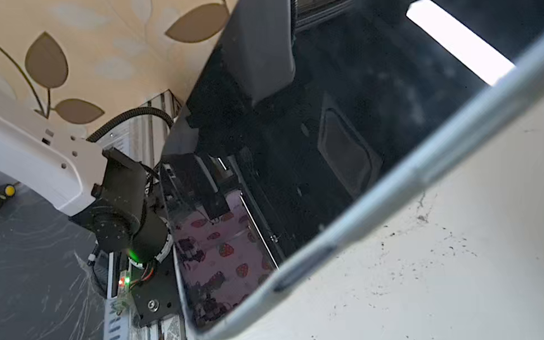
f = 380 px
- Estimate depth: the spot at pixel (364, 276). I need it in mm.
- 390 millimetres from the camera.
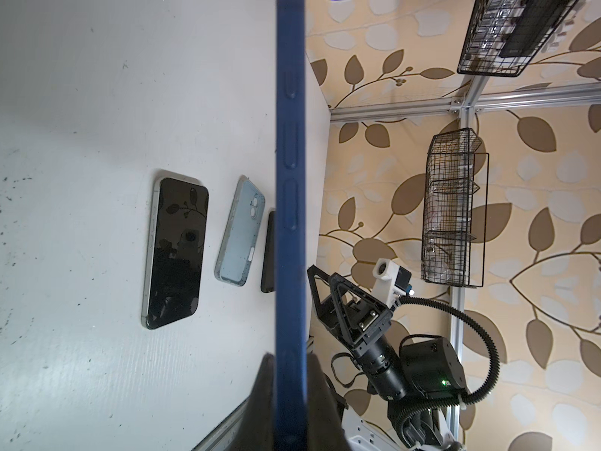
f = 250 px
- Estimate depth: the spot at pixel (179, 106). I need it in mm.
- 270 millimetres from the camera.
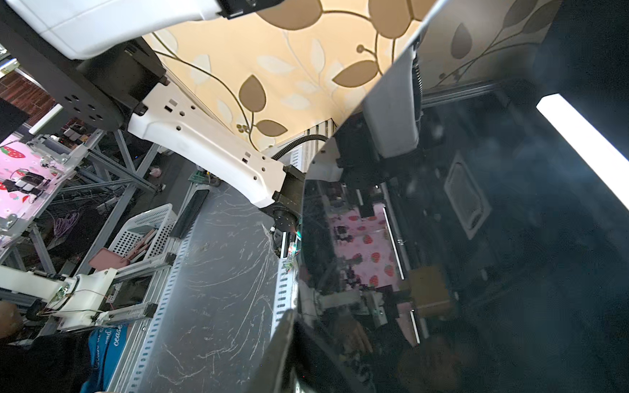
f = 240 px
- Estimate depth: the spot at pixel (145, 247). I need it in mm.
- 1003 millimetres from the camera.
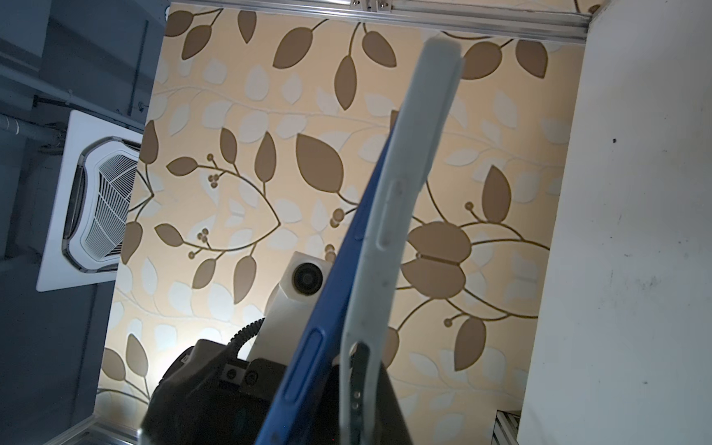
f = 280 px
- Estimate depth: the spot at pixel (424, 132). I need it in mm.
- 63 millimetres from the camera.
